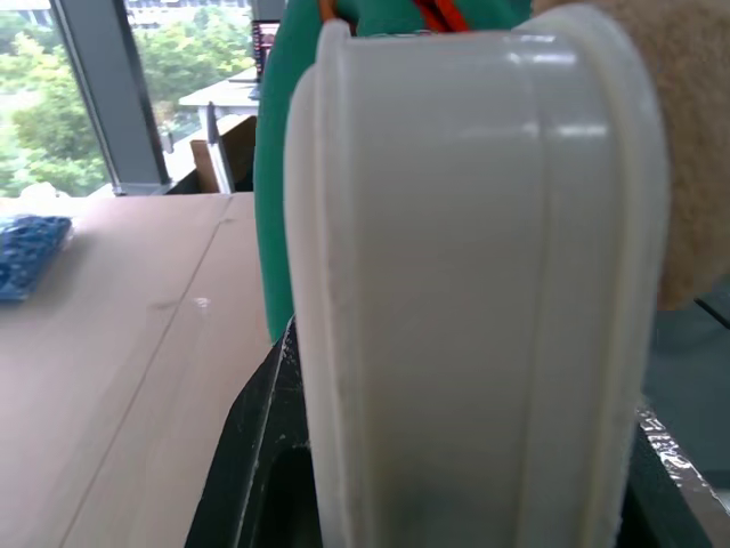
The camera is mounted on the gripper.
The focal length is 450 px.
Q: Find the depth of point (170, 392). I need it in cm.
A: ~36.1 cm
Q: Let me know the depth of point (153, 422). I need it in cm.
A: ~33.6 cm
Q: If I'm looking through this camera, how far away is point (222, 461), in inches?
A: ~2.4 in
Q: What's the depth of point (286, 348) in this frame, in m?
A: ~0.074 m
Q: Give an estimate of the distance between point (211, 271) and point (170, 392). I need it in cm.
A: ~17.3 cm
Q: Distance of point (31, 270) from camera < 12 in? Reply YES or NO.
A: NO
